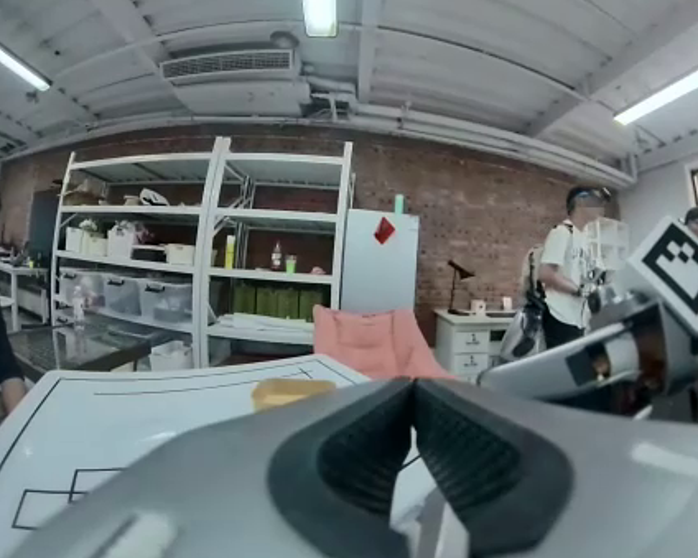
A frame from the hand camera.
Q: Which is nearest the camera out of the point at x=285, y=165 and the point at x=381, y=148?
a) the point at x=285, y=165
b) the point at x=381, y=148
A: a) the point at x=285, y=165
Q: Depth-wise, the point at x=525, y=162 or the point at x=558, y=155: which comes first?
a) the point at x=525, y=162
b) the point at x=558, y=155
A: b) the point at x=558, y=155
Q: Depth estimate for the point at x=499, y=282, please.
a) 2.20 metres
b) 1.13 metres
A: a) 2.20 metres
